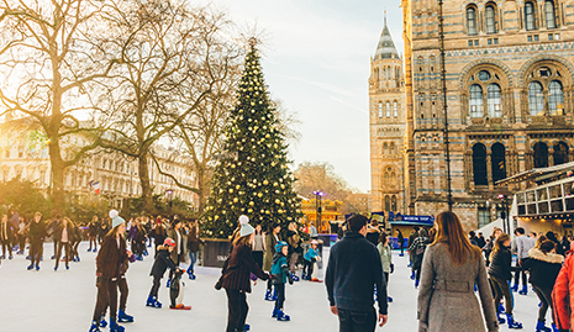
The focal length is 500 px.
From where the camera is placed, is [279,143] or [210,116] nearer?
[279,143]

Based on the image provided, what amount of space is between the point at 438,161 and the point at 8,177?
59.2 meters

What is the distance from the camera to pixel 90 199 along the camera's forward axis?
53541 millimetres

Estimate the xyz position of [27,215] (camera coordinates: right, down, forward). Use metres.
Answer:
(-13.09, 2.46, 25.60)

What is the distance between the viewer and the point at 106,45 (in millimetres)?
22909

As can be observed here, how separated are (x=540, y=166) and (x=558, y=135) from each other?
102 inches

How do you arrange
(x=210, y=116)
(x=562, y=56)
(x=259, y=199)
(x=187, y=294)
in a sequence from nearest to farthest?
(x=187, y=294) → (x=259, y=199) → (x=210, y=116) → (x=562, y=56)

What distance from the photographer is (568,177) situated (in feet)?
89.3

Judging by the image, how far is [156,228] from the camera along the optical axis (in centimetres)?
2112

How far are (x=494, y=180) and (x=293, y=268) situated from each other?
27409mm

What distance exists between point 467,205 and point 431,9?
1540 centimetres

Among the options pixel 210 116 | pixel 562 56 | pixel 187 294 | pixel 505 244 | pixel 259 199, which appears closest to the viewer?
pixel 505 244

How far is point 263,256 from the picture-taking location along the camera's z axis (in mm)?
12133

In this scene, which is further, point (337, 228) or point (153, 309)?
point (337, 228)

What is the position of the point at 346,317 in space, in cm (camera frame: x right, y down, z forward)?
(55, 141, 480)

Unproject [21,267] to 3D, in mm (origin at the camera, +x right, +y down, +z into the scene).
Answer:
(-8430, 3194, 16213)

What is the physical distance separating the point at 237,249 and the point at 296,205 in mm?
11503

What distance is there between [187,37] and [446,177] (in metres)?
21.9

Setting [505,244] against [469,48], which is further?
[469,48]

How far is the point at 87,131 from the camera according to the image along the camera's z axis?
23.0m

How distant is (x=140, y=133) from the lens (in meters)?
24.5

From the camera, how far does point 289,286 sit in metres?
14.2

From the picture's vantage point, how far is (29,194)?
26541mm
